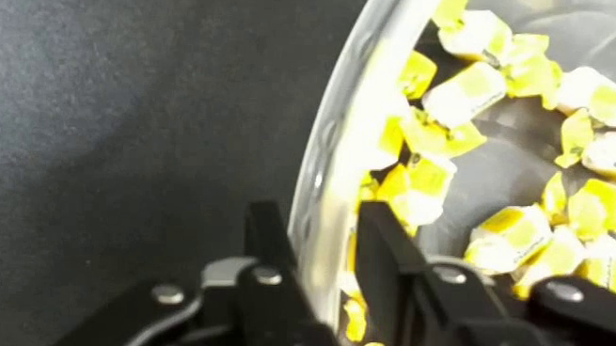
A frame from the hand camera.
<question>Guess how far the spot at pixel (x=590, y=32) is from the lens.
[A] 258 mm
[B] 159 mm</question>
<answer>A</answer>
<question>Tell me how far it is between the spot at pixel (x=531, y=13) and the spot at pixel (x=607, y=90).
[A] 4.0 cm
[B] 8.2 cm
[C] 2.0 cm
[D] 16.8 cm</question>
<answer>A</answer>
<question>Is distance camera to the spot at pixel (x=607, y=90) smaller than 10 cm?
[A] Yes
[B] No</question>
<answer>B</answer>
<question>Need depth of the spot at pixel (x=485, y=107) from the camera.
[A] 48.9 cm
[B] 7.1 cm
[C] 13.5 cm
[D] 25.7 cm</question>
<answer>D</answer>
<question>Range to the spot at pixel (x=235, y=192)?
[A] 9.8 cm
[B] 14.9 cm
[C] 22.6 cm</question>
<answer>C</answer>
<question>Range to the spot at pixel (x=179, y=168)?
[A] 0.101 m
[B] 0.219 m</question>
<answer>B</answer>
